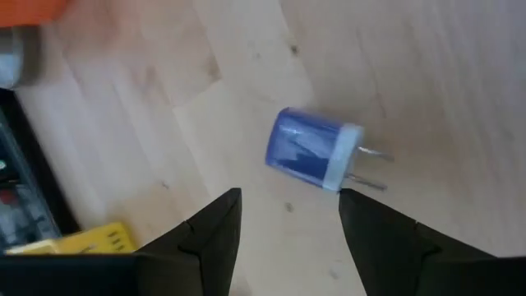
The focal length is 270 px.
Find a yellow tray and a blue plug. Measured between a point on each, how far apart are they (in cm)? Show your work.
Yellow tray: pixel (98, 238), depth ≈ 22.1 cm
Blue plug: pixel (316, 160), depth ≈ 10.2 cm
Offset across the image ≈ 17.4 cm
Depth offset = 22.1 - 10.2 = 11.9 cm
Distance = sqrt(offset across the image^2 + depth offset^2) = sqrt(17.4^2 + 11.9^2) = 21.1 cm
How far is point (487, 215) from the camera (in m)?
0.106
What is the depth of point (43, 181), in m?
0.276
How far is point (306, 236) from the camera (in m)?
0.151
